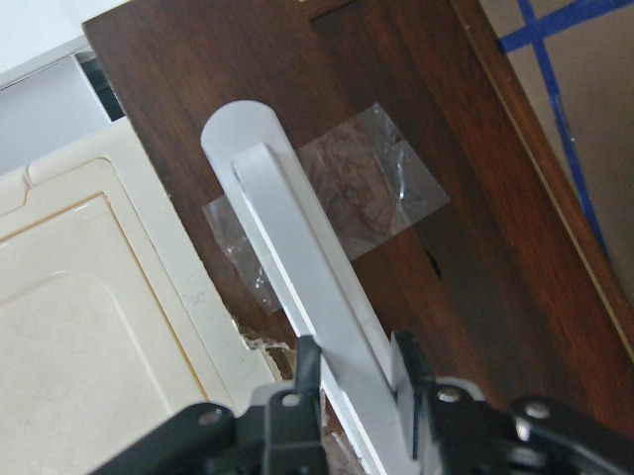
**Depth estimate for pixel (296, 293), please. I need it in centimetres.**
I'd estimate 15.2 centimetres.

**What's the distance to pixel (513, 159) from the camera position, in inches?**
Maybe 10.8 inches.

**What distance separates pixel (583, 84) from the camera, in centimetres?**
Approximately 22.6 centimetres.

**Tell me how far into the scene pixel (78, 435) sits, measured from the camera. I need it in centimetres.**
I'd say 27.5 centimetres.

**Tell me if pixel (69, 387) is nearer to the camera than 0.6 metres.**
Yep

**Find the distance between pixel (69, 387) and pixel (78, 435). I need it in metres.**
approx 0.029 metres

